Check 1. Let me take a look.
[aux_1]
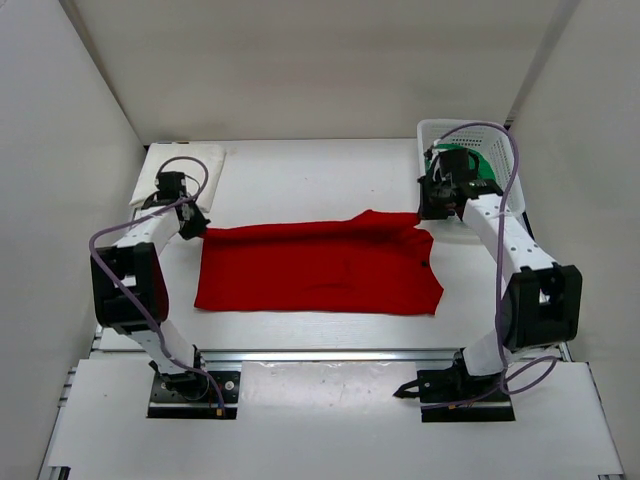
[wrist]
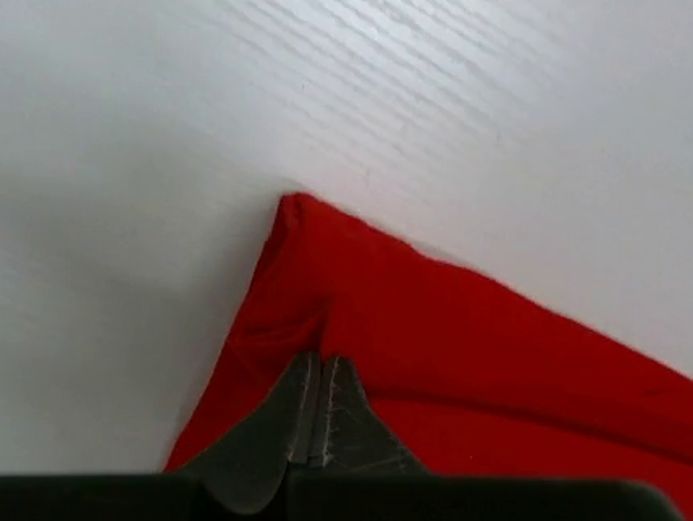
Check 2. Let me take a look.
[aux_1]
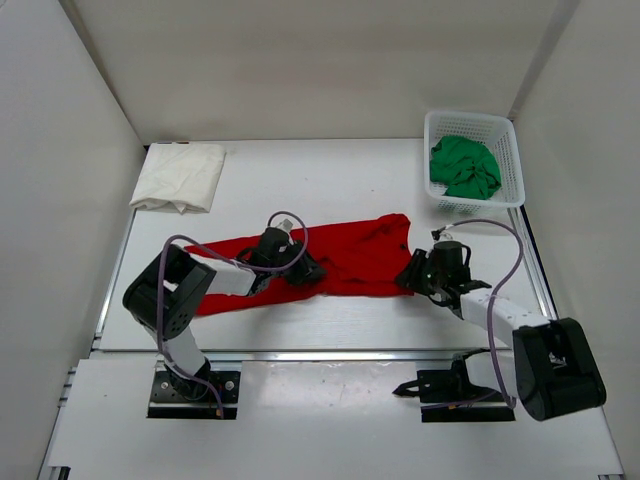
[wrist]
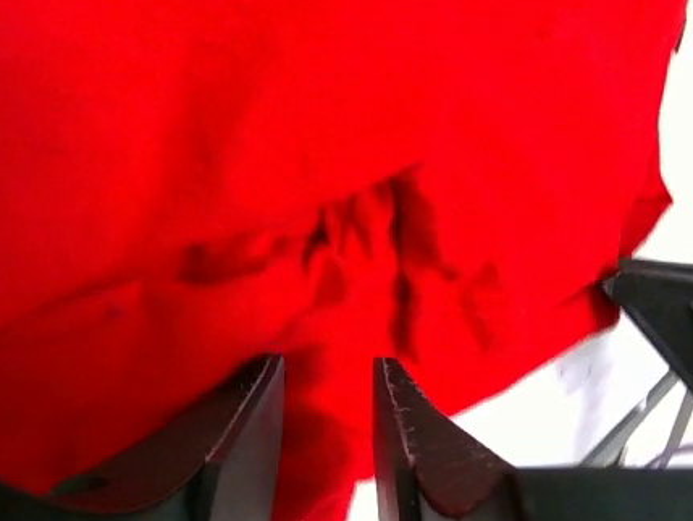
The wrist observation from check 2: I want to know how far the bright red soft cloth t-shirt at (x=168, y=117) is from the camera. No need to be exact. 11 cm
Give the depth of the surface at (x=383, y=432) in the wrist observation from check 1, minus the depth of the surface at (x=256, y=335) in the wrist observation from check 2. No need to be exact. -4 cm
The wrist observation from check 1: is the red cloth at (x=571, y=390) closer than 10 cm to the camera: Nope
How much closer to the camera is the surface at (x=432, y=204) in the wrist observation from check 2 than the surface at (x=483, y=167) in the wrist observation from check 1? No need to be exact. 3 cm
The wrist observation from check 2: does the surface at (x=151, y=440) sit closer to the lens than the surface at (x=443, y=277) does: Yep
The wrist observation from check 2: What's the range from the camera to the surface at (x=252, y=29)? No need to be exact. 11 cm
